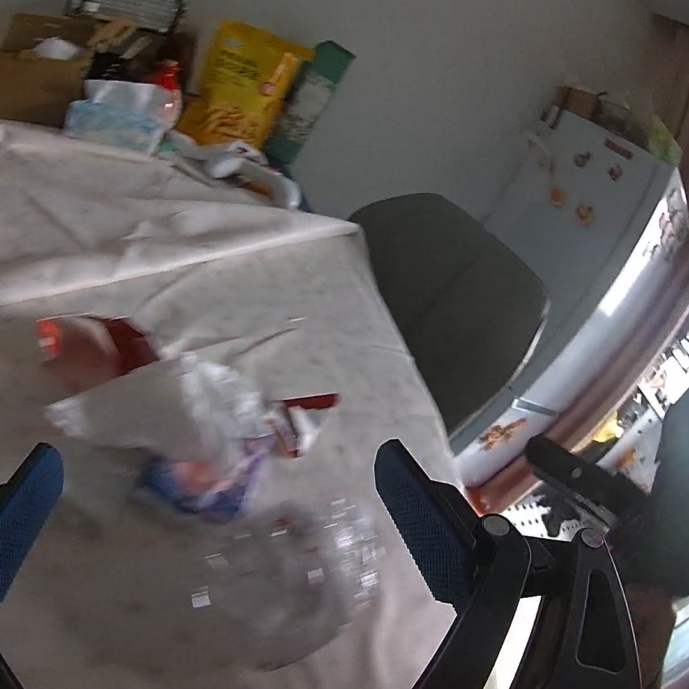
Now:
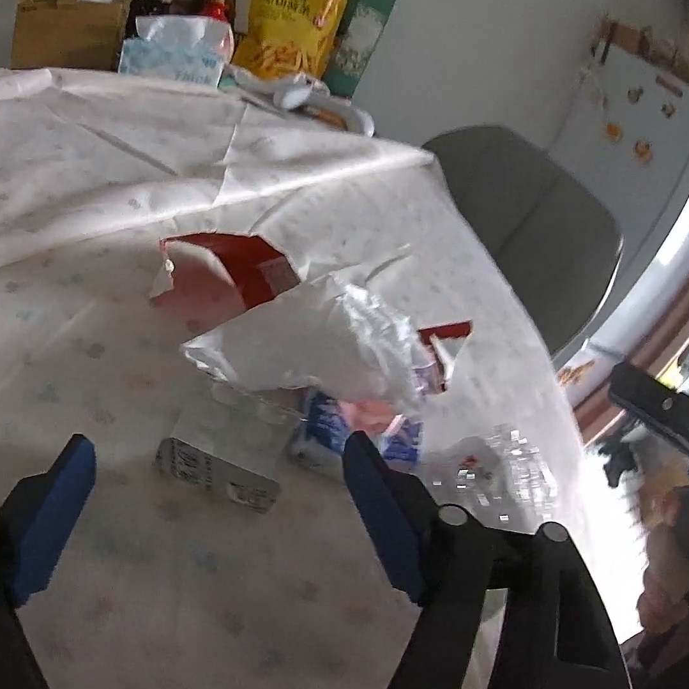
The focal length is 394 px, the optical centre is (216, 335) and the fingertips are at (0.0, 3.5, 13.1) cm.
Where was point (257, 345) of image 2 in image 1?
[109, 410]
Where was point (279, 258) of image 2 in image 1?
[142, 338]
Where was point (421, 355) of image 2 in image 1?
[259, 426]
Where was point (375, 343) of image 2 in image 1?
[206, 416]
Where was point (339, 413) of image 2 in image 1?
[171, 470]
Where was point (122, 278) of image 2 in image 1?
[22, 343]
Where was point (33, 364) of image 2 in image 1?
out of view
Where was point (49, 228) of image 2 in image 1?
out of view
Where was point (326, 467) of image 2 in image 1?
[159, 512]
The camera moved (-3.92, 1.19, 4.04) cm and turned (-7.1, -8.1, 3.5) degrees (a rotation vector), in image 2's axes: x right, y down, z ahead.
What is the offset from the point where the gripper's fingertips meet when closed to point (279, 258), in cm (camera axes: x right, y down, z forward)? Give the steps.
In image 1: (142, 338)
Lens distortion: small
With the camera's turn undone = (142, 338) rotated by (7.1, 8.1, -3.5) degrees = (197, 292)
Disparity in x = 197 − 279 = -82 px
Pixels from centre = 197 − 216 = -19 px
Depth = (focal length × move right − pixels from centre × move ahead) / disparity = (394 × (-3.92) − (-19) × 4.04) / (-82) = (-1544.48 − (-76.76)) / (-82) = -1467.72 / (-82) = 17.9 cm
Right of the camera = (x − centre x) × depth / focal length = (279 − 216) × 17.9 / 394 = 2.9 cm
Down from the camera = (y − centre y) × depth / focal length = (258 − 335) × 17.9 / 394 = -3.5 cm
Offset = (right, down, depth) − fingertips = (2.9, -3.5, 17.9) − (0.0, 3.5, 13.1) = (2.9, -7.0, 4.8) cm
Between the fingers? no
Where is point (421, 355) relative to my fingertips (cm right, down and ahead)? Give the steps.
In image 1: (259, 426)
Lens distortion: too large to triangulate
Depth ≈ 16.2 cm
Right of the camera ≈ 9.4 cm
Down from the camera ≈ 0.9 cm
Offset = (right, down, depth) − fingertips = (9.4, 0.9, 16.2) − (0.0, 3.5, 13.1) = (9.4, -2.6, 3.1) cm
Between the fingers? no
